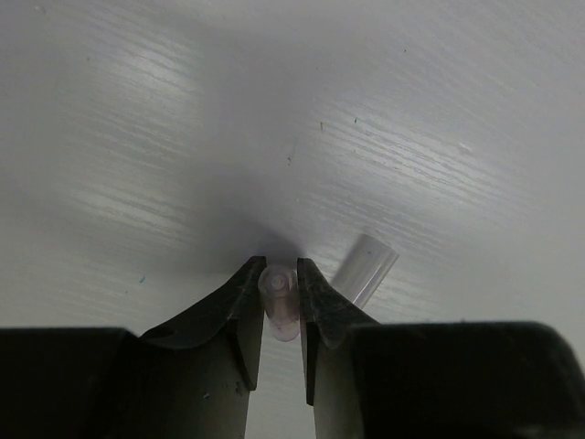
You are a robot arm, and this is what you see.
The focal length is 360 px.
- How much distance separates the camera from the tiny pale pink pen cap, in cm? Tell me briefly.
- 13.1 cm from the camera.
